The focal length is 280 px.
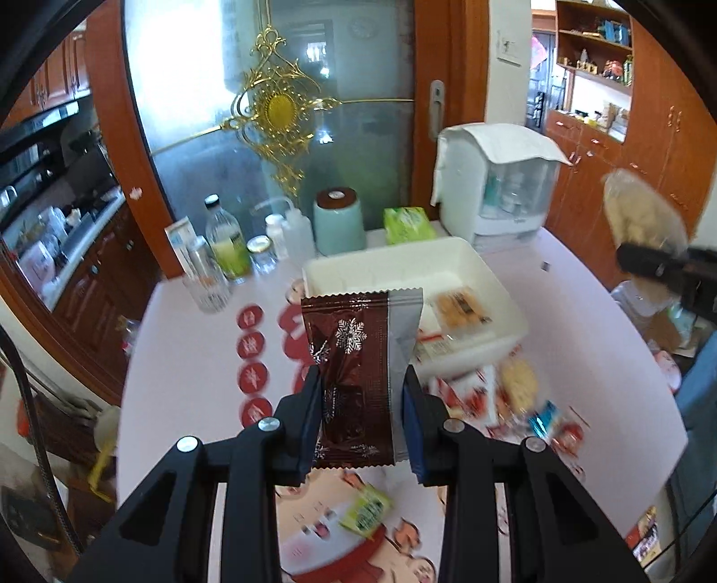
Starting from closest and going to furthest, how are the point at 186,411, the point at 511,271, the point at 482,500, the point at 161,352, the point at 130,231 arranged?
the point at 482,500 < the point at 186,411 < the point at 161,352 < the point at 511,271 < the point at 130,231

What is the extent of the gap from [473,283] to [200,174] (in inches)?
24.20

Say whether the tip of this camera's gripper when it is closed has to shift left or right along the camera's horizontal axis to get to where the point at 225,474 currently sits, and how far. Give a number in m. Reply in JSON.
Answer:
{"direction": "left", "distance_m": 0.037}

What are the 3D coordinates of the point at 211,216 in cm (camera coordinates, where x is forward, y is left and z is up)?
(46.7, 28.5, 17.1)

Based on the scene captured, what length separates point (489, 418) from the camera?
0.332 metres

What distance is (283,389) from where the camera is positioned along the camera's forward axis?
40.7 centimetres

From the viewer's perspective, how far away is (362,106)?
0.483 m

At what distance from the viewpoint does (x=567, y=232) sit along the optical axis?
163.5 cm

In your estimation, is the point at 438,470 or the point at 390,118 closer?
the point at 438,470

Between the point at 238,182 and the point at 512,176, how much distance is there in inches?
23.57

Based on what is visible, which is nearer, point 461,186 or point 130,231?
point 461,186

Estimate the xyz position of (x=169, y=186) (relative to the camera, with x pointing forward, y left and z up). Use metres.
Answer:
(0.472, 0.421, 0.262)

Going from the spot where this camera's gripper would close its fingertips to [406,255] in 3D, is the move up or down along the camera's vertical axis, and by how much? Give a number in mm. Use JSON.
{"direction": "up", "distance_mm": 125}

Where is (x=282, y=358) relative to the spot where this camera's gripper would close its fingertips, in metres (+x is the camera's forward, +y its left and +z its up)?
(0.315, 0.125, -0.058)

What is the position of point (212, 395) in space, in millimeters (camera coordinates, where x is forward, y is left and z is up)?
(398, 242, -154)

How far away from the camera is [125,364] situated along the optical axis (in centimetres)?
100.6

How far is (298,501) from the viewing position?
11.44 inches

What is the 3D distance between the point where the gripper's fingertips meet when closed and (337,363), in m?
0.027

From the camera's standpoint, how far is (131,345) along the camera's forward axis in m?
1.041

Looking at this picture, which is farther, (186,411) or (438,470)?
(186,411)

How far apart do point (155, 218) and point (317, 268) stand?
0.414 meters

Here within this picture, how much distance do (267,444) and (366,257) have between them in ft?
1.460

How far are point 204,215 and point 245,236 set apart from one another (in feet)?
0.385

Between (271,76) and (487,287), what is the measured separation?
57.8 cm

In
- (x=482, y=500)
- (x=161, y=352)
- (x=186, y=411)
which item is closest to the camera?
(x=482, y=500)

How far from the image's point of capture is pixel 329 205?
0.527 meters

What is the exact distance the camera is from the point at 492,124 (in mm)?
414
